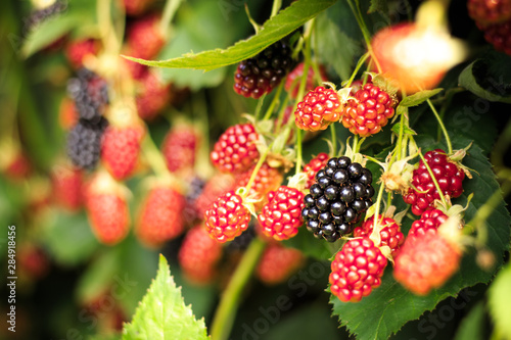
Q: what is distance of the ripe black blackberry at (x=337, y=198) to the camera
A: about 18.1 centimetres
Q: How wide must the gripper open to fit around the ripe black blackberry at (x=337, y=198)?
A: about 1.6 centimetres
